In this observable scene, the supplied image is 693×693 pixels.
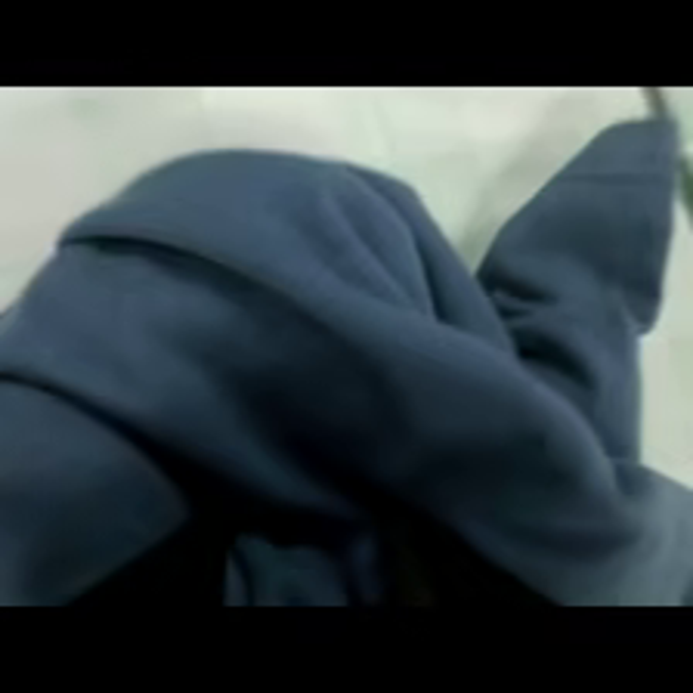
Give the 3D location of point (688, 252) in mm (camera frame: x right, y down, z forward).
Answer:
(138, -47, 253)

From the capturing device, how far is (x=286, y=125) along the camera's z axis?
242mm

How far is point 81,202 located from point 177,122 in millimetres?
42

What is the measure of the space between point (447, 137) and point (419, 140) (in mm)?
10

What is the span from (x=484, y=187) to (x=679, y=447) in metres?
0.111

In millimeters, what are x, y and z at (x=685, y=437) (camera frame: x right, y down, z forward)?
(131, 18, 243)

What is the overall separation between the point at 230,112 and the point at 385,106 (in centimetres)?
5.4

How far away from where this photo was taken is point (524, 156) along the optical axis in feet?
0.822

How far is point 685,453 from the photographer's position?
0.796 feet

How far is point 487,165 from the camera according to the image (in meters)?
0.249

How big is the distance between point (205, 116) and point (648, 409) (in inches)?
7.11

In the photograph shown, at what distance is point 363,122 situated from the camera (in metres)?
0.245

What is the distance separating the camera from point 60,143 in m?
0.233

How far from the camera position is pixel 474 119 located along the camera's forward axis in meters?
0.250

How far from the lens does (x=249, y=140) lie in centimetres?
24.0

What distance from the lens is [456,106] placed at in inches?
9.85

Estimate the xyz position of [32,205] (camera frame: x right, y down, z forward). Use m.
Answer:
(-0.087, -0.058, 0.229)

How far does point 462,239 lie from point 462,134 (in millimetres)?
38
